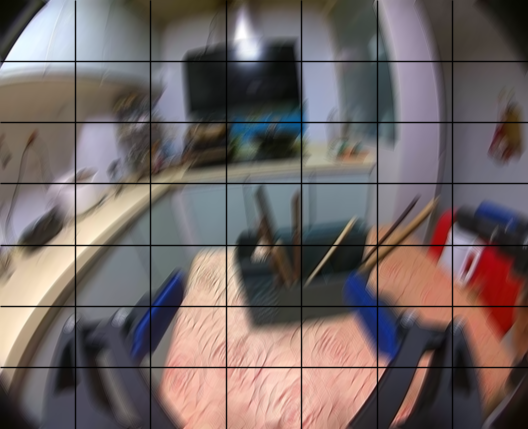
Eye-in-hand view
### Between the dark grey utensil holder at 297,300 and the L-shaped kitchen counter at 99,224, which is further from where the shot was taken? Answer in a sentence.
The L-shaped kitchen counter lies farther out.

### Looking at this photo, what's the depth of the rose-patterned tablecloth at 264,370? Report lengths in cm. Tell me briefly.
Approximately 25.7 cm.

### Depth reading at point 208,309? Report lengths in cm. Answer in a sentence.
It's about 38.6 cm away.

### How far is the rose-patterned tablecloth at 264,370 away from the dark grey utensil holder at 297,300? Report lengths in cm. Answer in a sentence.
I'd say 12.9 cm.

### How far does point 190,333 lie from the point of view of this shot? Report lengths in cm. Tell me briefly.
32.7 cm from the camera.

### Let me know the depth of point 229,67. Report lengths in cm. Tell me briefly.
Roughly 115.1 cm.

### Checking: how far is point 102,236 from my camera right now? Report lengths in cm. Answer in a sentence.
I'd estimate 51.1 cm.

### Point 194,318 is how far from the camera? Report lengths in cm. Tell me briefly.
36.2 cm.

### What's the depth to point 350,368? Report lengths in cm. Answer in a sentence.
It's 23.4 cm away.

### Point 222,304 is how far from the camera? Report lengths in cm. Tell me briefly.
39.6 cm.

